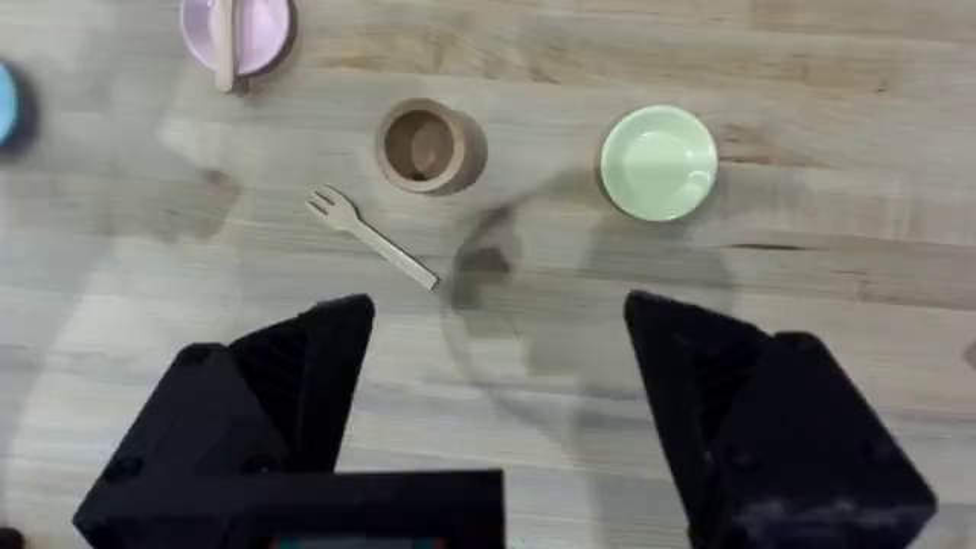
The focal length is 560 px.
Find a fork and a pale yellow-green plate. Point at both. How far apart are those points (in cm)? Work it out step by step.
Fork: pixel (330, 205), depth ~ 41.4 cm
Pale yellow-green plate: pixel (659, 157), depth ~ 39.3 cm
Offset across the image ~ 24.0 cm
Depth offset = 41.4 - 39.3 = 2.1 cm
Total distance = sqrt(offset across the image**2 + depth offset**2) = sqrt(24.0**2 + 2.1**2) = 24.1 cm
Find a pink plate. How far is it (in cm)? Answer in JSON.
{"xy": [260, 29], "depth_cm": 39.9}
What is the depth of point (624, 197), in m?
0.394
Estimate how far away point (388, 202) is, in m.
0.412
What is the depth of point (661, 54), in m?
0.393
